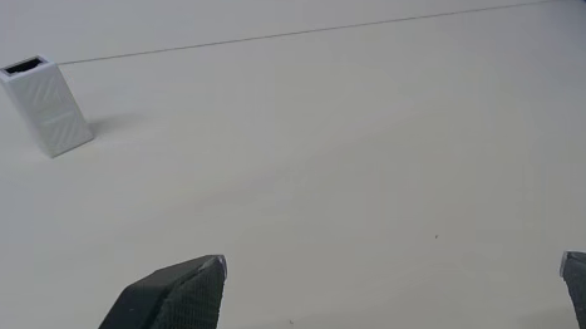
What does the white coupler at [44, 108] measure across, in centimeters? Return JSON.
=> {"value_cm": 2.1}
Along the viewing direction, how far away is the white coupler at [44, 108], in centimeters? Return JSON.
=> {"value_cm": 19.6}
